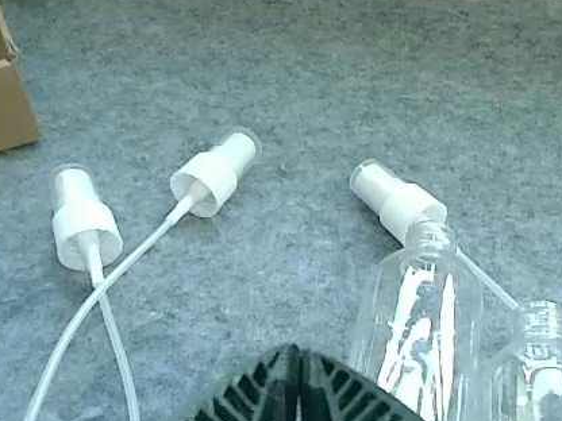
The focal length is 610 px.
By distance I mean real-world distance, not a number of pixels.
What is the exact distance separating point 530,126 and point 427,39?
89 millimetres

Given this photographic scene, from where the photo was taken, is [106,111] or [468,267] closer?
[468,267]

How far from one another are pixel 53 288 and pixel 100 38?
0.173 meters

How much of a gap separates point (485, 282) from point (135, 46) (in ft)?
0.759

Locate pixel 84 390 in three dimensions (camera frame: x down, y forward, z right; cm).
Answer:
(6.0, 20.7, -6.5)

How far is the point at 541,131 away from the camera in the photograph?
11.83 inches

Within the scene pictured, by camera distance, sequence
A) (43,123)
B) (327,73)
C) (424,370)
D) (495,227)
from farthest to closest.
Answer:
(327,73) → (43,123) → (495,227) → (424,370)

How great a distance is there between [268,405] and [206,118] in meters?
0.216

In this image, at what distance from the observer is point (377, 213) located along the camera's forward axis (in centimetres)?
25.4

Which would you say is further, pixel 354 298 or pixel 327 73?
pixel 327 73

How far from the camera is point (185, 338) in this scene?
0.722 feet

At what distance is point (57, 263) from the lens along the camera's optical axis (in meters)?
0.245

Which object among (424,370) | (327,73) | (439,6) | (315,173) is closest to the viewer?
(424,370)

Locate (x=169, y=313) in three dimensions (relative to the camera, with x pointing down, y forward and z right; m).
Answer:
(0.038, 0.228, -0.041)

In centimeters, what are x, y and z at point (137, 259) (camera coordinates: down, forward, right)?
(2.0, 24.5, -5.6)

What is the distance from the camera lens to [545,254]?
24.4cm

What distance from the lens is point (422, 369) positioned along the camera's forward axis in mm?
173

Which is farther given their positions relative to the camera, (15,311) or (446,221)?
(446,221)

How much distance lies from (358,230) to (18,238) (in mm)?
136

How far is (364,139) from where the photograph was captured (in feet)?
0.971

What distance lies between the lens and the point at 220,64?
1.116 feet

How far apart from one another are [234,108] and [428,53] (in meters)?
0.121

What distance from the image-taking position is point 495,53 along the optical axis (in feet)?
1.144
